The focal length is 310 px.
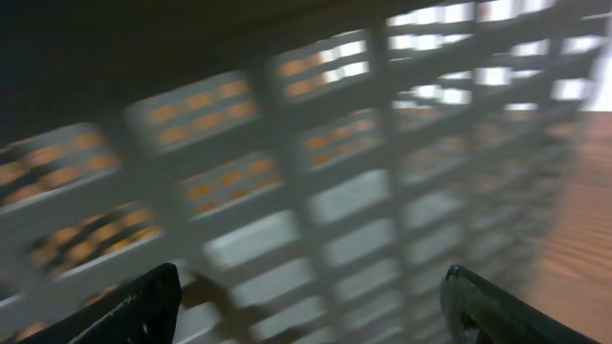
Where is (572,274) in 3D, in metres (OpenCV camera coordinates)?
(0.225, 0.087, 0.260)

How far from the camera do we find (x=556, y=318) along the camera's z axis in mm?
235

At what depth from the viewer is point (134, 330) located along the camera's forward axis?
7.6cm

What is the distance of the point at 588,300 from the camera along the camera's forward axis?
0.240 meters

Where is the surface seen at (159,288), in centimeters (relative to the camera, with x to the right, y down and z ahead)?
(-4.1, 3.2, 8.6)

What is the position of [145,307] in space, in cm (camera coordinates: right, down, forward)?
(-4.2, 3.5, 8.0)

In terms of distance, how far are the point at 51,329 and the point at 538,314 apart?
0.098m

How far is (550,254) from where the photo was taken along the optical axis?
0.282 meters

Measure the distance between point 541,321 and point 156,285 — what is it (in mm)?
91

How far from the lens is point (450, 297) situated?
0.299 feet

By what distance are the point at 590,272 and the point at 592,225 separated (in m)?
0.062

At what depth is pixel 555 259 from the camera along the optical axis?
0.907ft

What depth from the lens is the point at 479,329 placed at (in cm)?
7.8

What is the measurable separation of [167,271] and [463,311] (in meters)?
0.085

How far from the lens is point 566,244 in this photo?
28.6 cm

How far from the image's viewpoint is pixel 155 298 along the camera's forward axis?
84mm
